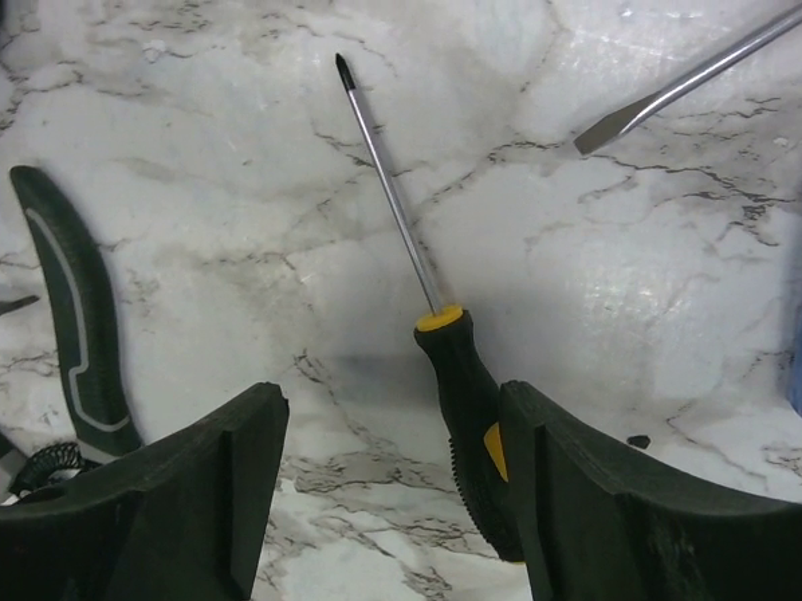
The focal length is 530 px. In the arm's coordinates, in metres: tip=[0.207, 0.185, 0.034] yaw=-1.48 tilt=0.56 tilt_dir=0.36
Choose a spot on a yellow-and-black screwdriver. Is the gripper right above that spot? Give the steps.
Yellow-and-black screwdriver: pixel (443, 332)
Going straight down, the gripper lands at: (404, 363)
Offset right in the image ≈ 0.013 m
Offset up in the image ≈ 0.015 m
Image right, in the arm's axes = (cos(yaw), sin(yaw)) = (cos(-1.48), sin(-1.48)) = (0.091, -0.996)
Image up, in the arm's axes = (-sin(yaw), cos(yaw)) = (0.996, 0.091)
Move = offset right × image right + offset up × image up = 0.013 × (0.091, -0.996) + 0.015 × (0.996, 0.091) = (0.016, -0.012) m
Target = tip + move = (0.207, 0.185) + (0.016, -0.012) = (0.223, 0.173) m
Length of the move = √(0.016² + (-0.012)²) = 0.02000 m
Lined up (within 0.02 m)? 0.02000 ≥ 0.02, so no
